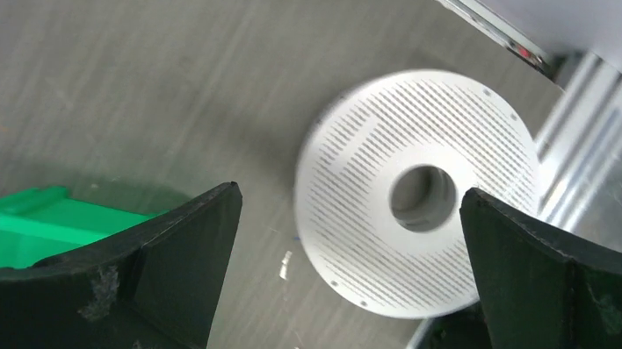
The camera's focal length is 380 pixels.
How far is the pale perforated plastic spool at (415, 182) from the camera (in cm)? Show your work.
Physical span ≈ 19.7 cm
Edge pixels: (340, 294), (481, 85)
Span in the image = √((481 − 340)² + (294 − 85)²) = 252 px
Distance from the camera = focal length × physical span ÷ span in the image = 380 × 19.7 ÷ 252 = 29.7 cm
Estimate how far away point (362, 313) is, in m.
0.376
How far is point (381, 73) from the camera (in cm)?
34.6
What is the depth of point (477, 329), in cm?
36.4
